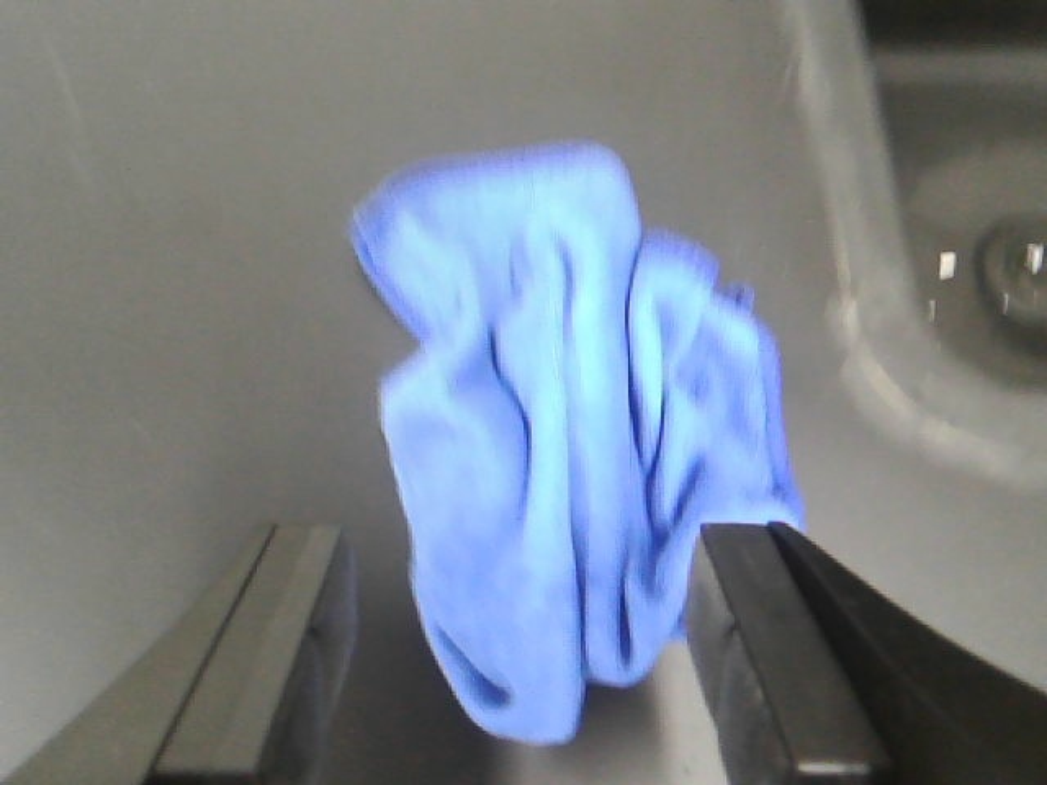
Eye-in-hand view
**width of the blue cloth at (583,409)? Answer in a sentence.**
The width of the blue cloth at (583,409) is 11.4 centimeters.

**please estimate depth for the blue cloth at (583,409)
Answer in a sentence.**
From where the picture was taken, the blue cloth at (583,409) is about 20.8 centimeters away.

